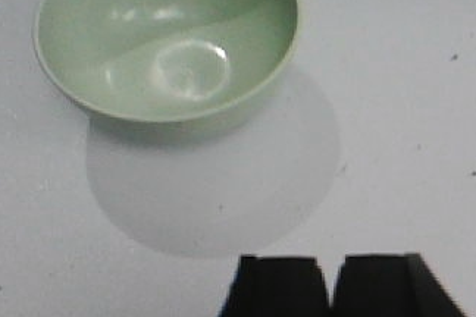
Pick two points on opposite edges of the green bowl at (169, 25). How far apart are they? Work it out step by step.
Real size ≈ 13.5 cm
Edge pixels: (35, 24), (297, 24)
Size in pixels = 297 - 35 = 262 px
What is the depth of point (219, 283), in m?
0.351
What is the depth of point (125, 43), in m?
0.435
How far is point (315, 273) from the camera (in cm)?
10.9
